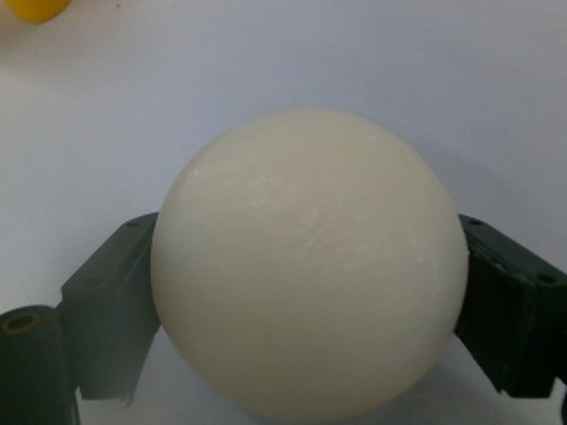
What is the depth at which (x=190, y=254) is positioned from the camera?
0.073 metres

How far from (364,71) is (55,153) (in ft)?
0.396

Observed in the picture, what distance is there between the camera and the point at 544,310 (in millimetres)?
68

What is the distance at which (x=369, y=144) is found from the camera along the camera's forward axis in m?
0.077

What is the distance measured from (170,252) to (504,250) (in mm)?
67

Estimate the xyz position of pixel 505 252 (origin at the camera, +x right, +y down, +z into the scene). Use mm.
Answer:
(44, 8, 79)

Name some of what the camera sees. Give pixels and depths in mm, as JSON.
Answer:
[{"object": "white ball", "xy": [307, 261], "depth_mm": 68}]

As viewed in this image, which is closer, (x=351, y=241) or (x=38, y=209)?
(x=351, y=241)

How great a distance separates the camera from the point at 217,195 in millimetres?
72

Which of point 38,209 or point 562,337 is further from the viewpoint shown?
point 38,209

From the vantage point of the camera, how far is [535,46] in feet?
0.458

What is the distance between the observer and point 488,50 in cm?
14.1

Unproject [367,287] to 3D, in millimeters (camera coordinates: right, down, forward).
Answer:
(15, 13, 68)

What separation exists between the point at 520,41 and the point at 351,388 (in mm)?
137

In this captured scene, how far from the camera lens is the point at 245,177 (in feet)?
0.238

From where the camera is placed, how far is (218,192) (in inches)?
2.86

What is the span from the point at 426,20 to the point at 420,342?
12.5 cm
